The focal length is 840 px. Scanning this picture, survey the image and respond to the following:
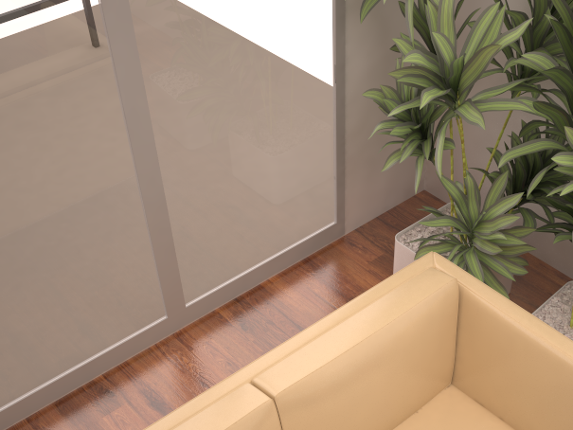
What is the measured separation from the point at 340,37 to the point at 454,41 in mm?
893

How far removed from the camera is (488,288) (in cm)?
283

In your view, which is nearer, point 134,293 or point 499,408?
point 499,408

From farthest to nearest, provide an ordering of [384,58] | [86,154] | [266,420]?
[384,58], [86,154], [266,420]

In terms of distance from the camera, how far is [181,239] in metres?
3.61

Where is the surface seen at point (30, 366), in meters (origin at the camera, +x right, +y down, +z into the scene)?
(-1.04, 0.61, 3.37)

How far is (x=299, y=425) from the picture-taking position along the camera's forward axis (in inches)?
99.5

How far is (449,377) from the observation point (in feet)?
9.79

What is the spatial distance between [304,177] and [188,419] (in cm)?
175

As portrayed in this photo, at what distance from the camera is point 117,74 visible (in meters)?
3.05

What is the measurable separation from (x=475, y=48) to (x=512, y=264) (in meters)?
0.95

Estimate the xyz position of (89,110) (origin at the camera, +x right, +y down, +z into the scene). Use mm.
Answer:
(-688, -358, 3044)

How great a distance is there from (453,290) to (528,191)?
0.46m

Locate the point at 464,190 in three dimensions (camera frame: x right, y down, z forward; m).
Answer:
(0.75, -0.10, 3.54)

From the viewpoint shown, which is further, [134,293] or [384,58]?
[384,58]

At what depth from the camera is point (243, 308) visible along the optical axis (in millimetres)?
3962

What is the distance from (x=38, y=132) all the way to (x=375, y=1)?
52.7 inches

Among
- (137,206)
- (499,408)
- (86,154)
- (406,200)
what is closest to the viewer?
(499,408)

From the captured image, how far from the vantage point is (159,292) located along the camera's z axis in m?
3.66

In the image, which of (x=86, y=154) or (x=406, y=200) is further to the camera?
(x=406, y=200)

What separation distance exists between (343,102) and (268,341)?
1125 mm

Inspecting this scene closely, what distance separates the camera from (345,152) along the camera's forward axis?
13.3ft

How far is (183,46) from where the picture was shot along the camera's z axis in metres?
3.19
